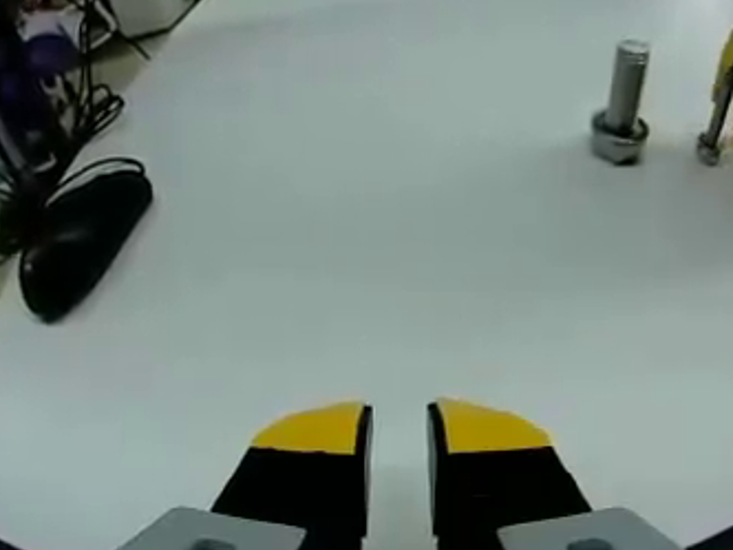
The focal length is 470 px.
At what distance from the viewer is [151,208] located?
0.28 m

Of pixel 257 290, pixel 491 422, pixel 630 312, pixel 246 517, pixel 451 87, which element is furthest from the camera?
pixel 451 87

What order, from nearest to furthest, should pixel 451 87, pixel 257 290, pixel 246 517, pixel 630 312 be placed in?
pixel 246 517 → pixel 630 312 → pixel 257 290 → pixel 451 87

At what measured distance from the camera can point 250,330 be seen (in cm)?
20.7

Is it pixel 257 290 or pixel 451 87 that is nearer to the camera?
pixel 257 290

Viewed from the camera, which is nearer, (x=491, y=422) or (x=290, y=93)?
(x=491, y=422)

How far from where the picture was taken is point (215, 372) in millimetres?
196

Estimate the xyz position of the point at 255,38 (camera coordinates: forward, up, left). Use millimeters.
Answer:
(434, 242, 120)

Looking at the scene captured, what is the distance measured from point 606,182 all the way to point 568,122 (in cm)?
6.1

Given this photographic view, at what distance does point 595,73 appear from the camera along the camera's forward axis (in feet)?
0.98

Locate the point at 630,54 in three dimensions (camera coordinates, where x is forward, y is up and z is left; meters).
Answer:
(0.191, 0.108, -0.135)

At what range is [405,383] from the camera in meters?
0.18

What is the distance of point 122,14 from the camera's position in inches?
111.45

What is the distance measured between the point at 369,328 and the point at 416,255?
0.04m

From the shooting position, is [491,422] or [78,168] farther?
[78,168]

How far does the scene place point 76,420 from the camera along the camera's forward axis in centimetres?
18.6

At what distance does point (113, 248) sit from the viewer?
0.25m

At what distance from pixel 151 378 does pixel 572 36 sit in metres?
0.41

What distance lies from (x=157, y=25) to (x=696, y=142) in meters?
3.71

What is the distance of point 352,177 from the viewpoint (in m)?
0.26

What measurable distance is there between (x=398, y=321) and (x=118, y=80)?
2.96 meters

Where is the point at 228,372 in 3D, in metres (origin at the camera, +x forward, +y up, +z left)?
(0.195, -0.043, 0.059)

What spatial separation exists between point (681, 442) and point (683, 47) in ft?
1.20
